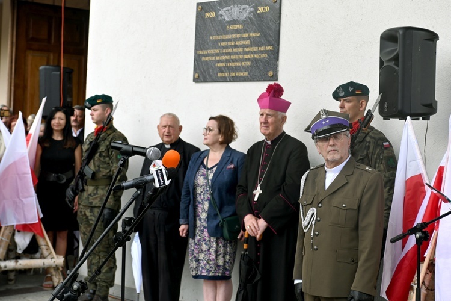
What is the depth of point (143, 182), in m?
3.633
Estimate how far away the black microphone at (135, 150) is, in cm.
387.7
